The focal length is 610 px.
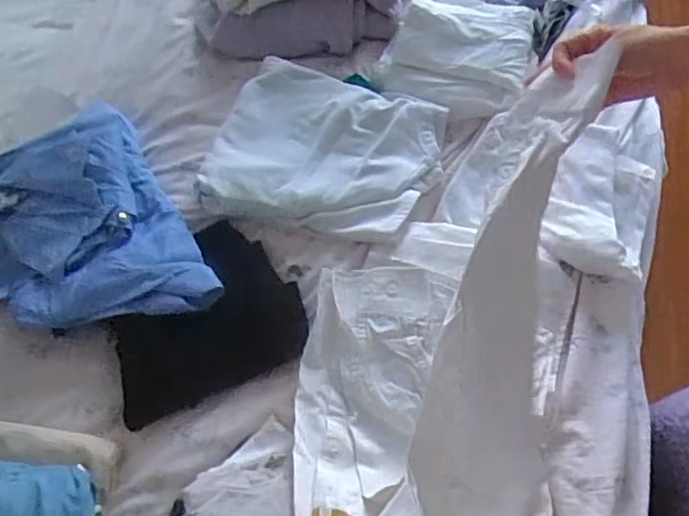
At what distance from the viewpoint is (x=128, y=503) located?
0.703m

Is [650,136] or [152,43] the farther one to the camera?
[152,43]

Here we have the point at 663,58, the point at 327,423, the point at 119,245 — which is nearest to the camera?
the point at 663,58

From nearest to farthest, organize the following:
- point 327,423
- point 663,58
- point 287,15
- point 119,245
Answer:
point 663,58 → point 327,423 → point 119,245 → point 287,15

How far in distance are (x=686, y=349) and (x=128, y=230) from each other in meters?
1.481

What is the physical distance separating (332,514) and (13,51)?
1042mm

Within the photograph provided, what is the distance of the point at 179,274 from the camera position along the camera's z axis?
76.3 cm

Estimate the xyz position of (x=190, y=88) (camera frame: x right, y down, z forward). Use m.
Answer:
(-0.241, -0.266, 0.938)

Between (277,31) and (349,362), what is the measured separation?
0.527 metres

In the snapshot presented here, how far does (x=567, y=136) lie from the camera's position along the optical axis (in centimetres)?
51.8

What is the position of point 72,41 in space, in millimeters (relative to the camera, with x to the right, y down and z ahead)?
(-479, -382, 1050)

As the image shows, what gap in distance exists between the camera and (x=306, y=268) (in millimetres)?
817

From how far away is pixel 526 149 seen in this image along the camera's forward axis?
0.551m

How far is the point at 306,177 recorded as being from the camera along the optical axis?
0.831 m

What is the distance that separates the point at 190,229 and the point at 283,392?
0.267 m

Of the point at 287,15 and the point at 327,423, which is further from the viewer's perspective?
the point at 287,15

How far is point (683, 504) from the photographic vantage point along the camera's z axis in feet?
2.109

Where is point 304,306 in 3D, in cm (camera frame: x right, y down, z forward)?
(-5.2, 6.2, 79.5)

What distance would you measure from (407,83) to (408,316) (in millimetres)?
369

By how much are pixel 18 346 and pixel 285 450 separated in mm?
373

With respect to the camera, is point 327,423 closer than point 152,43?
Yes

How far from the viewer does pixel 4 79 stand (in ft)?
3.642

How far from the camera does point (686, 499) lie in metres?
0.635
